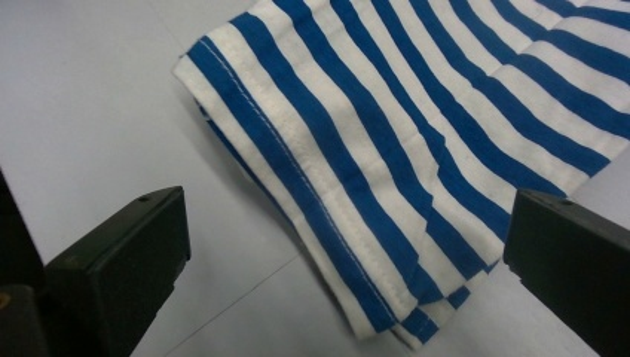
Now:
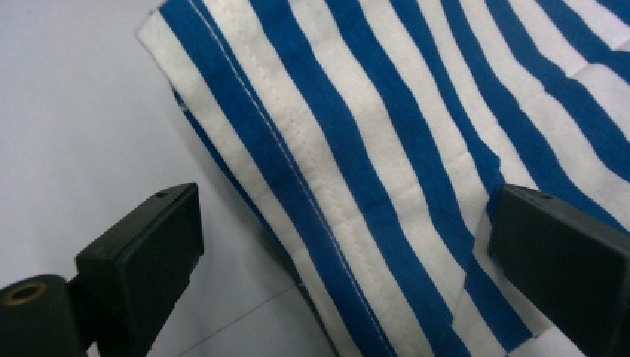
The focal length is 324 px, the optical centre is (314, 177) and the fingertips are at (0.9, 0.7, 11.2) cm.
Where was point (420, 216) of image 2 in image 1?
[386, 183]
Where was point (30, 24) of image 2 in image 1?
[64, 72]
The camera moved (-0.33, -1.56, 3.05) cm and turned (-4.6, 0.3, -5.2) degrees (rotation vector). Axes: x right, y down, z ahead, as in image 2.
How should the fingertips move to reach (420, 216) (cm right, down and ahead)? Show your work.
Same point in image 1: (386, 183)
Lens distortion: small
With the camera's turn undone = (386, 183) rotated by (4.6, -0.3, 5.2) degrees = (385, 163)
Parallax in y = 163 − 216 = -53 px
Pixels from centre = 163 − 177 = -14 px
Depth = (focal length × move down − pixels from centre × move ahead) ÷ parallax = (324 × (-1.56) − (-14) × 3.05) ÷ (-53) = (-505.44 − (-42.7)) ÷ (-53) = -462.74 ÷ (-53) = 8.7 cm
Right of the camera = (x − centre x) × depth ÷ focal length = (420 − 314) × 8.7 ÷ 324 = 2.8 cm
Down from the camera = (y − centre y) × depth ÷ focal length = (216 − 177) × 8.7 ÷ 324 = 1.0 cm
From the fingertips = (right, down, depth) − fingertips = (2.8, 1.0, 8.7) − (0.9, 0.7, 11.2) = (1.9, 0.3, -2.5) cm
Between the fingers? maybe
